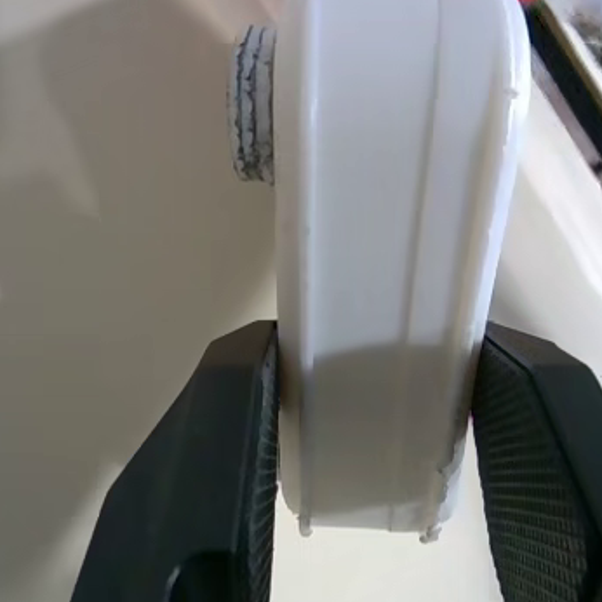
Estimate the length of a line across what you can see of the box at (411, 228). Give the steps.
Physical size ~ 2.7 cm
Edge pixels: (276, 223), (504, 233)
Size in pixels = sqrt((504 - 276)**2 + (233 - 223)**2) = 228 px
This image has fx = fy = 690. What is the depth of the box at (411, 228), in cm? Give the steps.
Distance = focal length * physical size / size in pixels = 690 * 2.7 / 228 = 8.2 cm
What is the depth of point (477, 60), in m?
0.08
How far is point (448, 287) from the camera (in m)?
0.08
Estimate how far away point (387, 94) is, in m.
0.08
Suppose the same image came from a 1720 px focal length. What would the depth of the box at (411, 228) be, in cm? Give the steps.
Distance = focal length * physical size / size in pixels = 1720 * 2.7 / 228 = 20.4 cm
